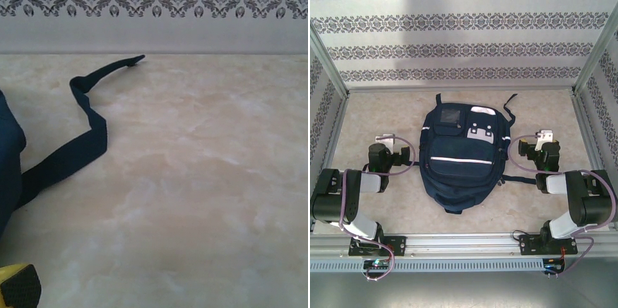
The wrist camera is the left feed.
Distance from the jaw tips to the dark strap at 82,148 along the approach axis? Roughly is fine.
~156 mm.

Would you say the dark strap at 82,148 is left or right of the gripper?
Left.

